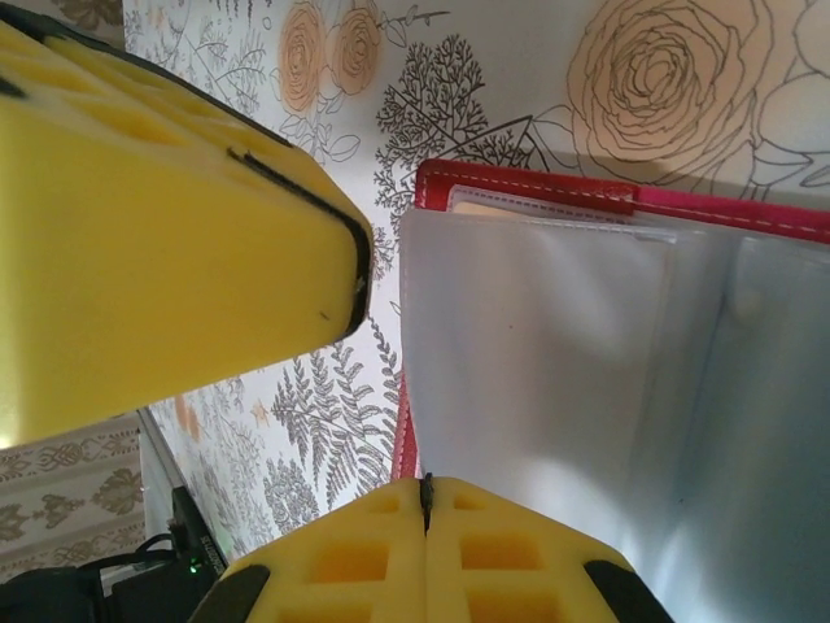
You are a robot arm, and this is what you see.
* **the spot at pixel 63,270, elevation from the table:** 8.8 cm.
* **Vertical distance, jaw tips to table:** 3.4 cm.
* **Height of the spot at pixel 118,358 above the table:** 8.3 cm.
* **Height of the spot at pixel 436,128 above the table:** 0.0 cm.
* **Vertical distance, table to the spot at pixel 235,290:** 7.2 cm.
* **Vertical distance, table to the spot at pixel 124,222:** 8.3 cm.
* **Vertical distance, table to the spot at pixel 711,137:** 0.0 cm.
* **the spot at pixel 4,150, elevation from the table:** 9.2 cm.
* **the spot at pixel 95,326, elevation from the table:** 8.5 cm.
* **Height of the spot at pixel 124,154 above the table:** 8.3 cm.
